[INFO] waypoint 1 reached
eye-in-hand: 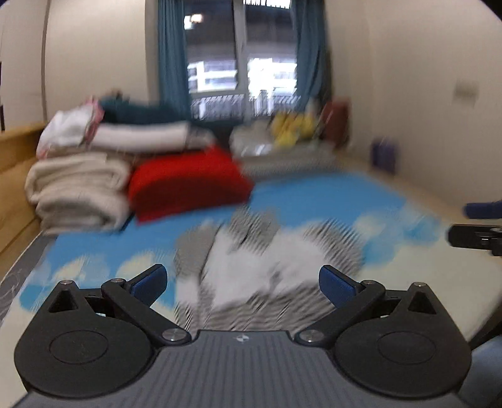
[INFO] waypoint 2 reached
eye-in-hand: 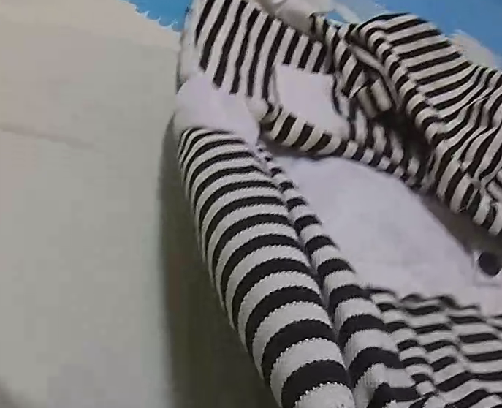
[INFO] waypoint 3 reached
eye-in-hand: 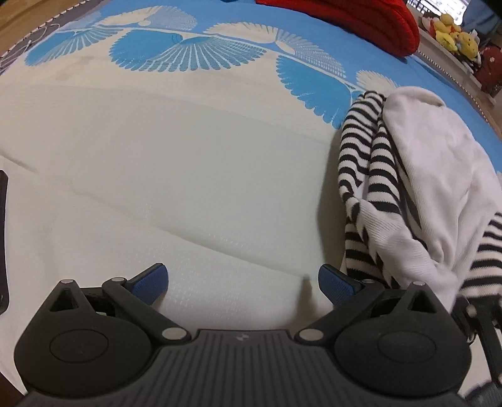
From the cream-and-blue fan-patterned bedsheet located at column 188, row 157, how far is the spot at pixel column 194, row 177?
1.0 in
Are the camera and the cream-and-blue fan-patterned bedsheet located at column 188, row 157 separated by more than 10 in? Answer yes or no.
no
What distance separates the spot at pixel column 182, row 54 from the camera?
11.2 in
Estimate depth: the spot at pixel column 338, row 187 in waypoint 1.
52.0 in
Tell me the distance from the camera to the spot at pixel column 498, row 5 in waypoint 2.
41.5 in
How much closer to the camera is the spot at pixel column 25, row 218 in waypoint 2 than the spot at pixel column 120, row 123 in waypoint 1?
28.9 in
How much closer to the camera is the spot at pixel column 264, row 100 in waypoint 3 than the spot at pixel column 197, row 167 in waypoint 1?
31.5 in
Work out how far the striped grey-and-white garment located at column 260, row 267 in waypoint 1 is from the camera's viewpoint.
28.9 in
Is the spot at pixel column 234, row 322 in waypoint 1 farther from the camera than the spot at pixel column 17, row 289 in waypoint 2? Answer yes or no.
yes
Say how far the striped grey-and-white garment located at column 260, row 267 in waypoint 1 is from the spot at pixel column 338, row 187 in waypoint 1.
33.2 in
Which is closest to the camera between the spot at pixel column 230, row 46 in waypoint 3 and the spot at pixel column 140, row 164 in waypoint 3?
the spot at pixel column 140, row 164 in waypoint 3
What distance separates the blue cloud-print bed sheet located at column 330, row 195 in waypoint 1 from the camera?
48.9 in
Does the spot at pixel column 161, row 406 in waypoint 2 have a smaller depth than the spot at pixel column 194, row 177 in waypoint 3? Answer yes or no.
no
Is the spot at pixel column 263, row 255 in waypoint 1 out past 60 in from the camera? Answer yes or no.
no
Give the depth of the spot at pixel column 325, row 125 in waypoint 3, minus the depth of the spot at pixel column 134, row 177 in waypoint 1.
-29.6 in
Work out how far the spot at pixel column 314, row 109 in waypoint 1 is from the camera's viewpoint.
75.4 in
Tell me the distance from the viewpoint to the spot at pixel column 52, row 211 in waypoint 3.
6.2 in
